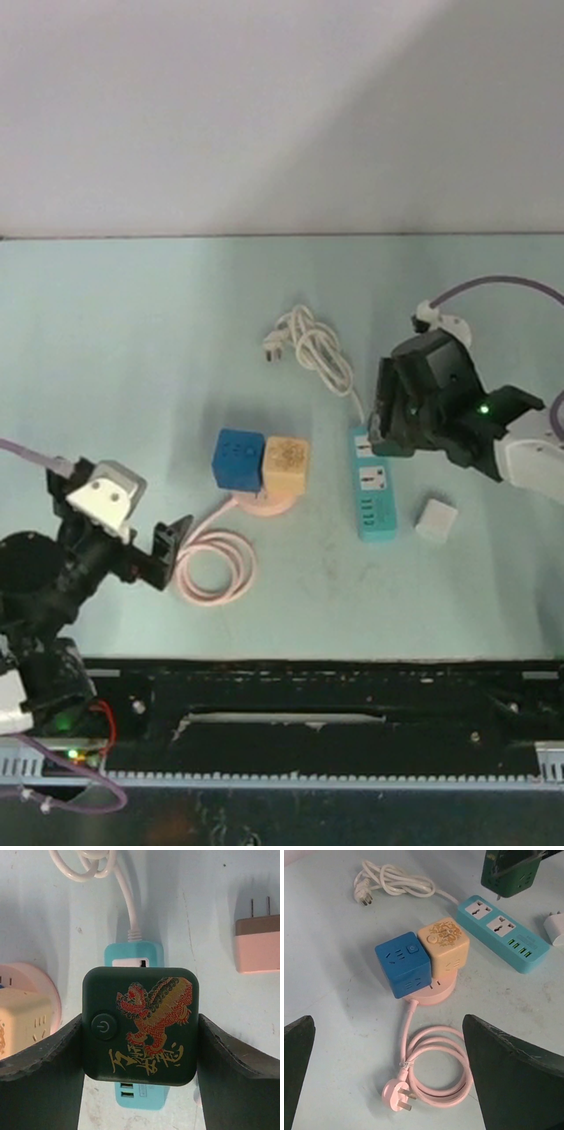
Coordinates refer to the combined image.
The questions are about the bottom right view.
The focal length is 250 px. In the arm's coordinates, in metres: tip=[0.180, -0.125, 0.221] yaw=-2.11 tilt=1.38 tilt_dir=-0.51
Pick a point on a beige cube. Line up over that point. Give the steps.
Beige cube: at (443, 943)
Where the gripper would land: (414, 1078)
Offset right in the image: about 0.052 m
Offset up in the image: about 0.156 m
Image right, in the arm's axes = (cos(yaw), sin(yaw)) = (cos(-2.11), sin(-2.11)) = (-0.513, -0.858)
Image up, in the arm's axes = (-sin(yaw), cos(yaw)) = (0.858, -0.513)
Move = offset right * image right + offset up * image up = 0.052 * (-0.513, -0.858) + 0.156 * (0.858, -0.513) = (0.107, -0.125) m
Goal = tip + move = (0.180, -0.125) + (0.107, -0.125) = (0.287, -0.250) m
Length of the move = sqrt(0.107^2 + (-0.125)^2) = 0.165 m
Already lined up (within 0.02 m)? 0.165 >= 0.02, so no
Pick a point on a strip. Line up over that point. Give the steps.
Strip: at (502, 934)
Where the gripper would land: (414, 1078)
Offset right in the image: about 0.149 m
Offset up in the image: about 0.208 m
Image right, in the arm's axes = (cos(yaw), sin(yaw)) = (cos(-2.11), sin(-2.11)) = (-0.513, -0.858)
Image up, in the arm's axes = (-sin(yaw), cos(yaw)) = (0.858, -0.513)
Move = offset right * image right + offset up * image up = 0.149 * (-0.513, -0.858) + 0.208 * (0.858, -0.513) = (0.102, -0.235) m
Goal = tip + move = (0.180, -0.125) + (0.102, -0.235) = (0.282, -0.360) m
Length of the move = sqrt(0.102^2 + (-0.235)^2) = 0.256 m
Already lined up (within 0.02 m)? 0.256 >= 0.02, so no
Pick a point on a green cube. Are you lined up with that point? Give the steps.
Green cube: at (511, 873)
Where the gripper would land: (414, 1078)
Offset right in the image: about 0.145 m
Offset up in the image: about 0.233 m
Image right, in the arm's axes = (cos(yaw), sin(yaw)) = (cos(-2.11), sin(-2.11)) = (-0.513, -0.858)
Image up, in the arm's axes = (-sin(yaw), cos(yaw)) = (0.858, -0.513)
Move = offset right * image right + offset up * image up = 0.145 * (-0.513, -0.858) + 0.233 * (0.858, -0.513) = (0.126, -0.244) m
Goal = tip + move = (0.180, -0.125) + (0.126, -0.244) = (0.306, -0.369) m
Length of the move = sqrt(0.126^2 + (-0.244)^2) = 0.275 m
Lined up (within 0.02 m)? 0.275 >= 0.02, so no
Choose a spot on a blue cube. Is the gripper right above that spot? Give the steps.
Blue cube: at (403, 964)
Where the gripper would land: (414, 1078)
Offset right in the image: about -0.003 m
Offset up in the image: about 0.129 m
Image right, in the arm's axes = (cos(yaw), sin(yaw)) = (cos(-2.11), sin(-2.11)) = (-0.513, -0.858)
Image up, in the arm's axes = (-sin(yaw), cos(yaw)) = (0.858, -0.513)
Move = offset right * image right + offset up * image up = -0.003 * (-0.513, -0.858) + 0.129 * (0.858, -0.513) = (0.112, -0.064) m
Goal = tip + move = (0.180, -0.125) + (0.112, -0.064) = (0.292, -0.189) m
Length of the move = sqrt(0.112^2 + (-0.064)^2) = 0.129 m
Lined up (within 0.02 m)? 0.129 >= 0.02, so no
